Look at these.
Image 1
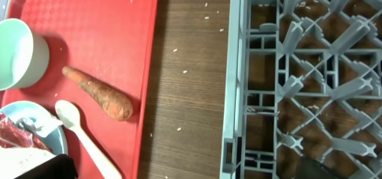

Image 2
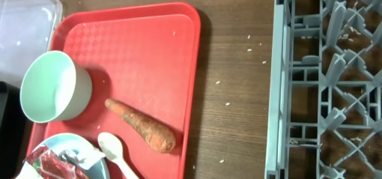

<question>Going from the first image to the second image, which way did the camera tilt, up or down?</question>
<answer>Up.</answer>
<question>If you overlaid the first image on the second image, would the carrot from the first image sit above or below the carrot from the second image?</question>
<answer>Above.</answer>
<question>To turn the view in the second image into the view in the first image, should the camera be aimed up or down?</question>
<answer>Down.</answer>
